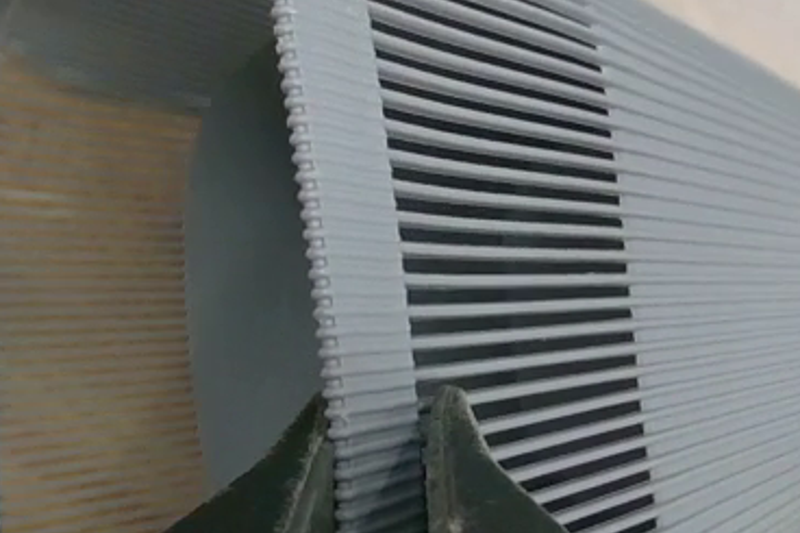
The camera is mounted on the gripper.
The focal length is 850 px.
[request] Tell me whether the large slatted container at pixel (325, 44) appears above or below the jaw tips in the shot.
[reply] above
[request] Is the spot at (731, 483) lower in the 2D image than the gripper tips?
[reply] yes
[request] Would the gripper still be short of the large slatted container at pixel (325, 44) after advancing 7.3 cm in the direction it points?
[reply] no
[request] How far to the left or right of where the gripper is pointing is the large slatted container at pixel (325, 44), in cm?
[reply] left by 0.9
